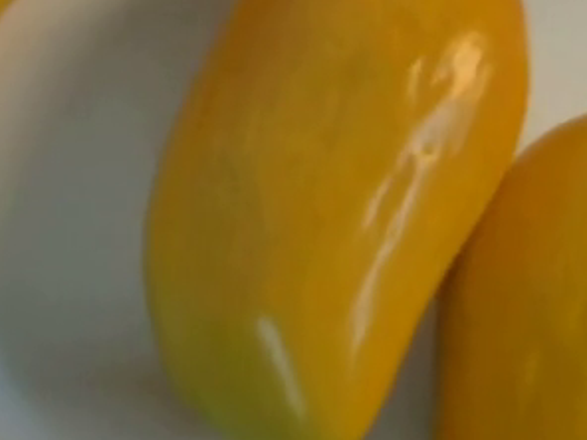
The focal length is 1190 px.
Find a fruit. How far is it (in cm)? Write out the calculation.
Pixel: (346, 135)
Endpoints: (196, 80), (471, 227)
Size in pixels = sqrt((471 - 196)^2 + (227 - 80)^2) = 312 px
Real size ≈ 6.1 cm
Distance from the camera = focal length * real size / size in pixels = 1190 * 6.1 / 312 = 23.3 cm
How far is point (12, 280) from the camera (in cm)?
26.7
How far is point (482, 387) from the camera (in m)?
0.245
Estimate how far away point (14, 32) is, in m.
0.274
